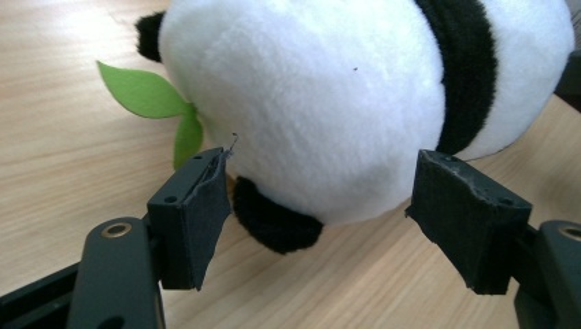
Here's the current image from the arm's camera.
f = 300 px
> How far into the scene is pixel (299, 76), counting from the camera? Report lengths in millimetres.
About 109mm.
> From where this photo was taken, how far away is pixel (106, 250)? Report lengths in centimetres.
About 6.2cm.
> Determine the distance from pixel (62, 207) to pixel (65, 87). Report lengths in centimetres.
About 8.2cm.
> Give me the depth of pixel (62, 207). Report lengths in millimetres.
About 137mm.
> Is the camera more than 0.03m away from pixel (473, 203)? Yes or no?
Yes.
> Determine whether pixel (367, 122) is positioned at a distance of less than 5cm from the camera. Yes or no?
No.
